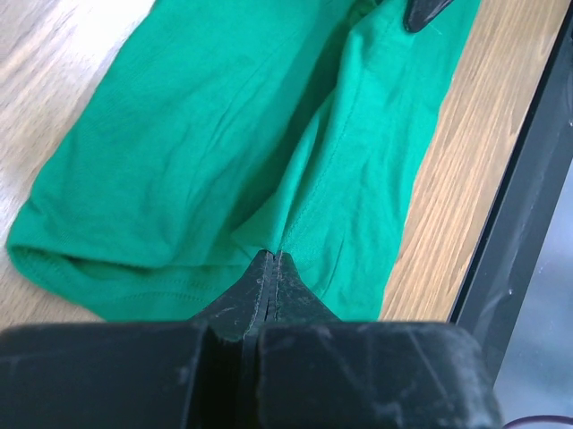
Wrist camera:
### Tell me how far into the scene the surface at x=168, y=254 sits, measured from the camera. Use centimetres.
17.1

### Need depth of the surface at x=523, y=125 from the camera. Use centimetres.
39.6

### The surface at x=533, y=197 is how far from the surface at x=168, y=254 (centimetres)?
44.2

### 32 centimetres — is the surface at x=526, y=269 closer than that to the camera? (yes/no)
No

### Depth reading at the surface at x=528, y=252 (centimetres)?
43.5

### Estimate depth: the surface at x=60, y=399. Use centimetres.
3.0

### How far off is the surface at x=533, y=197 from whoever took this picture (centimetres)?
42.6

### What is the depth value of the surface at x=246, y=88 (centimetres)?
19.5

